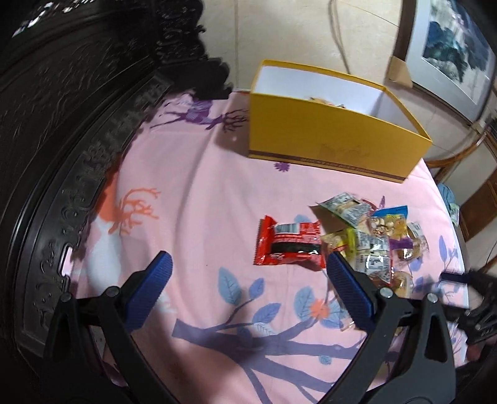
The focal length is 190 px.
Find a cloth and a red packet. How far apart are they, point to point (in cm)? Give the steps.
Cloth: at (193, 193), depth ≈ 27.8 cm
Red packet: at (287, 244), depth ≈ 21.3 cm
Difference in the image plane ≈ 14.2 cm
Depth difference = 27.8 − 21.3 = 6.5 cm
Straight-line distance = √(difference in the image plane² + depth difference²) = √(14.2² + 6.5²) = 15.6 cm
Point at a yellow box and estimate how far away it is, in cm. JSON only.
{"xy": [329, 140], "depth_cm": 26.5}
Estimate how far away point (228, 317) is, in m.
0.184
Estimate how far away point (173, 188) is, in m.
0.286
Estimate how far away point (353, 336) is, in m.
0.160
